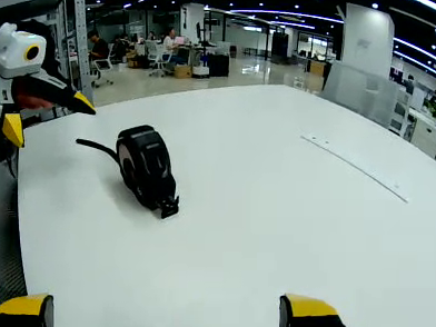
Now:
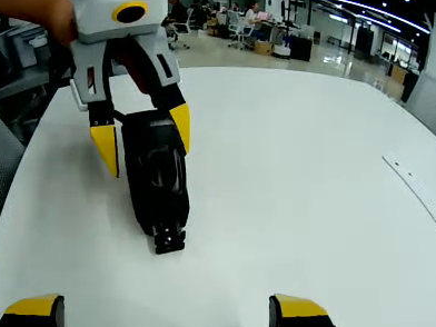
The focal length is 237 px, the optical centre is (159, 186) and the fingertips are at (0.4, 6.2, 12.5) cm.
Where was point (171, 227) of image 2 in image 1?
[166, 199]
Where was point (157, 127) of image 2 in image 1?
[136, 137]
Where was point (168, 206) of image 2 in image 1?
[162, 188]
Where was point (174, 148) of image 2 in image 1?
[162, 144]
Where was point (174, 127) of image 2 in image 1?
[156, 133]
